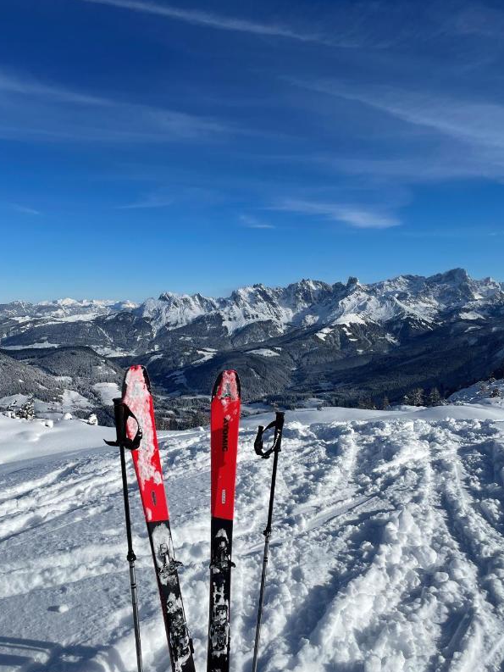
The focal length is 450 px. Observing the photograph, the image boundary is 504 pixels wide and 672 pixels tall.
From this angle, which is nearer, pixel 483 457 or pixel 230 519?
pixel 230 519

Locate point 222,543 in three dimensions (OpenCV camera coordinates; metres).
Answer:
(-0.37, 2.63, 5.60)

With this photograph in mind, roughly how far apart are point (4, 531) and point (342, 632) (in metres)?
7.52

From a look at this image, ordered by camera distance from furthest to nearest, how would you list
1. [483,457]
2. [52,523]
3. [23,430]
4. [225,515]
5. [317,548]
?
[23,430], [483,457], [52,523], [317,548], [225,515]

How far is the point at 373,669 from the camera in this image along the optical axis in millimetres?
5312

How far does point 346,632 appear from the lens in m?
5.98

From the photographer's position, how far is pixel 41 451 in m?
24.2

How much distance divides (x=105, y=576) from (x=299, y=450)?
345 inches

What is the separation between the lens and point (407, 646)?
226 inches

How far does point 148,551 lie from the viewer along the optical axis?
845cm

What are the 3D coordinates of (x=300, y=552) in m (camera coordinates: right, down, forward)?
(0.89, 4.02, 8.19)

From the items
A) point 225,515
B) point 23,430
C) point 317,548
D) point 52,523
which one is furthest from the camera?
point 23,430

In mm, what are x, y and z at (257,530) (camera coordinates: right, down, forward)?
(122, 4019, 9144)

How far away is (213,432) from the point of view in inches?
225

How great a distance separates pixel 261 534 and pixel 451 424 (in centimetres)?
1175

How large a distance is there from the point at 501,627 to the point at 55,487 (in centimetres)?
1094

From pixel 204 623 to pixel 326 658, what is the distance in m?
1.79

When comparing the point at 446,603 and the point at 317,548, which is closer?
the point at 446,603

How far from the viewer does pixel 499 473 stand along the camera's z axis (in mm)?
11773

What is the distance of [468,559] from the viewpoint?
7.80 m

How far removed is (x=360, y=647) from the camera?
5.73 m

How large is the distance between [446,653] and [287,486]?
631 cm

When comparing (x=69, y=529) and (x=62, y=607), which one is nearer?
(x=62, y=607)
